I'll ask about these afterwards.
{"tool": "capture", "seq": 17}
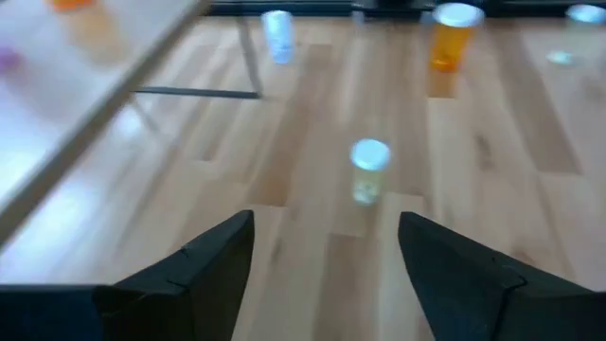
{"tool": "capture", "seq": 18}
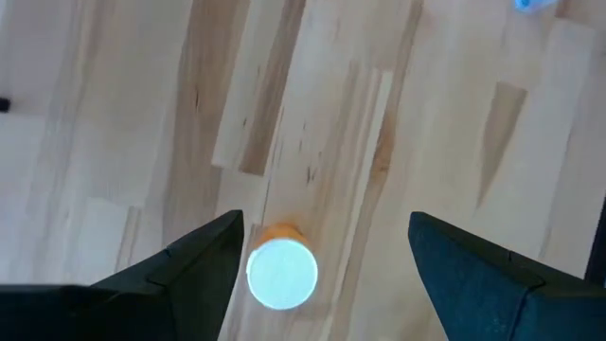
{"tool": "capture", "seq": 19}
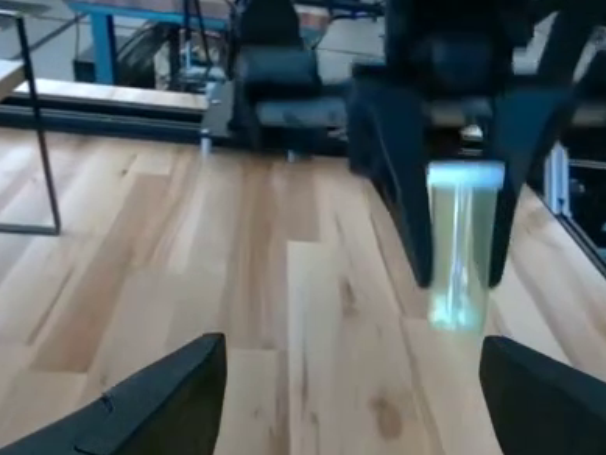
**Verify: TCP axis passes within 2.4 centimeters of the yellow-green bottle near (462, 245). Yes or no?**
No

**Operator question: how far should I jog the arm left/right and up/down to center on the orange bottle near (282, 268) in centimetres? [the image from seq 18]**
left 2.5 and down 7.1

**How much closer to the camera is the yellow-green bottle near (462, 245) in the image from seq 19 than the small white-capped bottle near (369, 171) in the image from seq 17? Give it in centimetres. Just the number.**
5.4

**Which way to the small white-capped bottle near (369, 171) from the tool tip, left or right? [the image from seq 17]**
right

